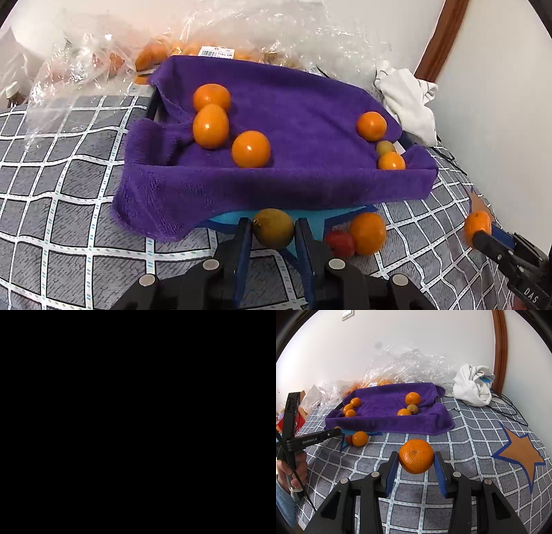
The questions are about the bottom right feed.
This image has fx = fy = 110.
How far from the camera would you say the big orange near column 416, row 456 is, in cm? 10.6 cm
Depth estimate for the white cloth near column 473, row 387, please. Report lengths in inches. 10.1 in
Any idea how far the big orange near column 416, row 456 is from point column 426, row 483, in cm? 6.4 cm
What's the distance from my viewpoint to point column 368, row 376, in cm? 44.2 cm
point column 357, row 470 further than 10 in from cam no
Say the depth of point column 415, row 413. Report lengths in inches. 10.3 in
